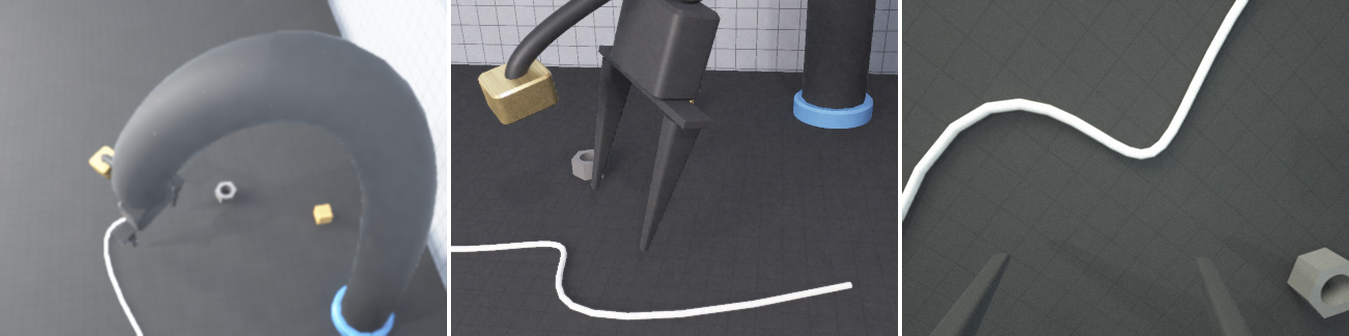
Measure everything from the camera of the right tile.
Distance from the end of the fingers to the nut near <1314, 277>, please.
About 0.124 m
